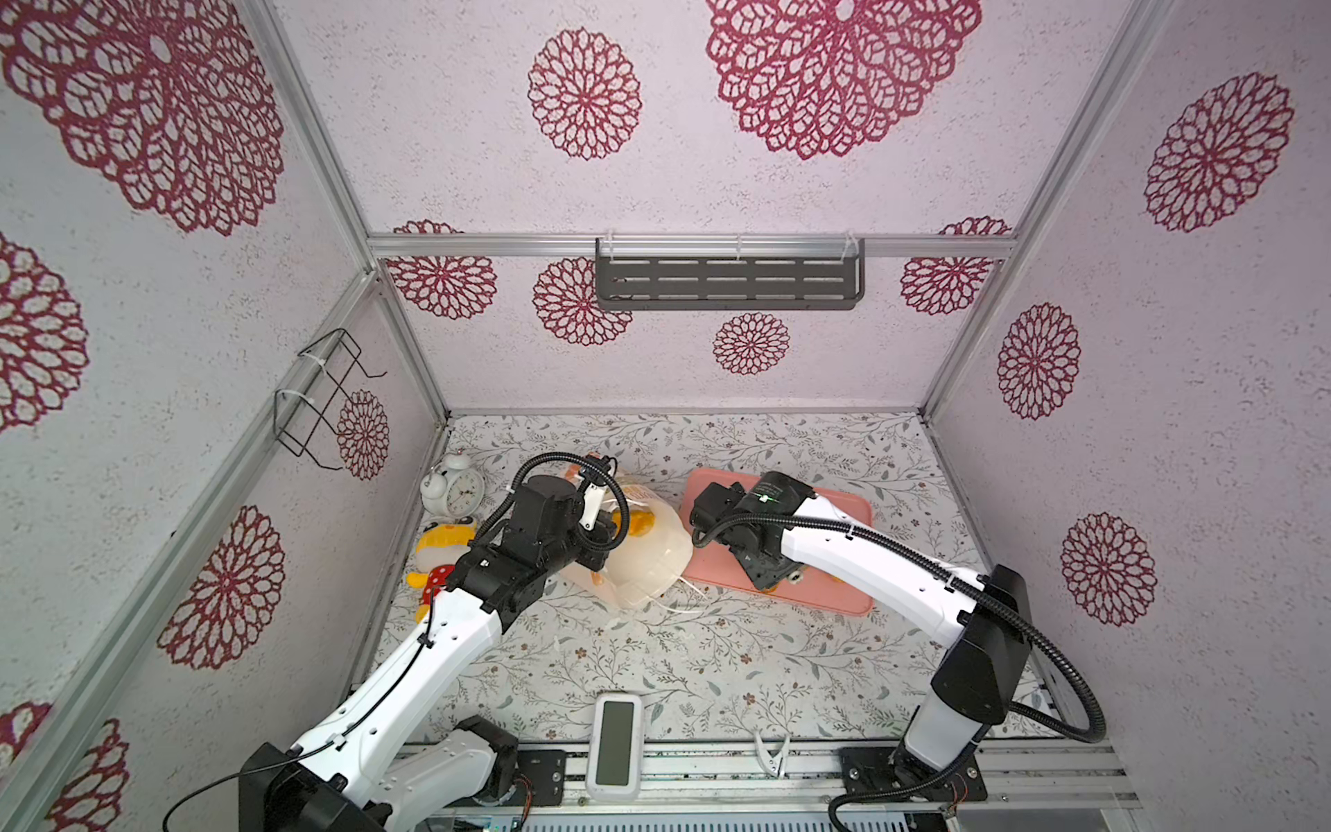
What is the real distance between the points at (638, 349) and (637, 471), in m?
0.274
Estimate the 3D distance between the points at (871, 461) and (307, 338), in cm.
109.9
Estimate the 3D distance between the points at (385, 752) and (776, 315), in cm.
98.3
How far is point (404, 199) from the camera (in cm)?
90.1
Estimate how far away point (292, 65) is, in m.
0.741
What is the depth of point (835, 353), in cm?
116.9
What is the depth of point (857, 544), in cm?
50.5
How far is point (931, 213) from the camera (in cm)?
92.4
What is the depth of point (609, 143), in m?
0.831
